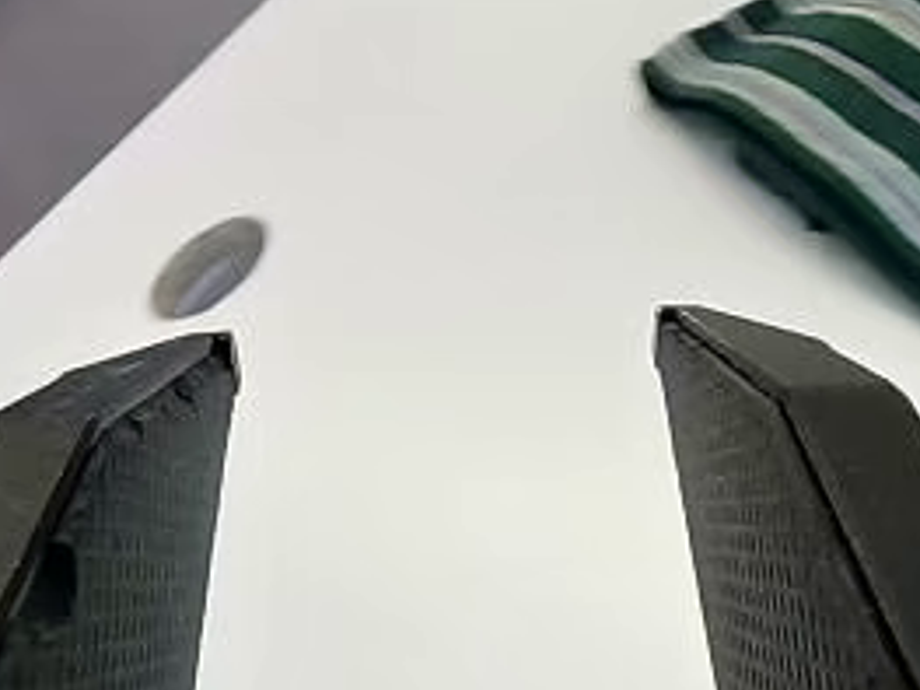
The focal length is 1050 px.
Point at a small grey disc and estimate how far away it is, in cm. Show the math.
Position in the image: (211, 267)
Edges: (159, 316), (258, 217)
Span in the image = sqrt((258 - 159)^2 + (316 - 217)^2) = 140 px
Actual span: about 5.9 cm
Depth = focal length * actual span / span in the image = 1050 * 5.9 / 140 = 44.2 cm
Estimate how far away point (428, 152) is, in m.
0.419
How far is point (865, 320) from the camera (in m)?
0.271
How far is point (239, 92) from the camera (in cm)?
53.1
